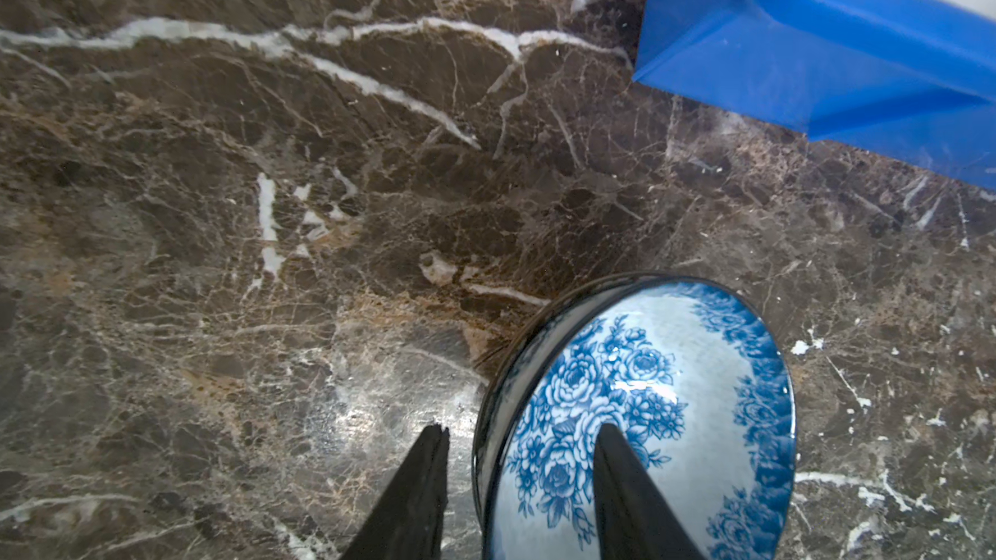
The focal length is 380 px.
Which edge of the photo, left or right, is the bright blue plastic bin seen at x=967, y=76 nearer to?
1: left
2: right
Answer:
2: right
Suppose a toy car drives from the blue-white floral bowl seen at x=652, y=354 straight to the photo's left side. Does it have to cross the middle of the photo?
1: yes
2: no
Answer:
1: yes
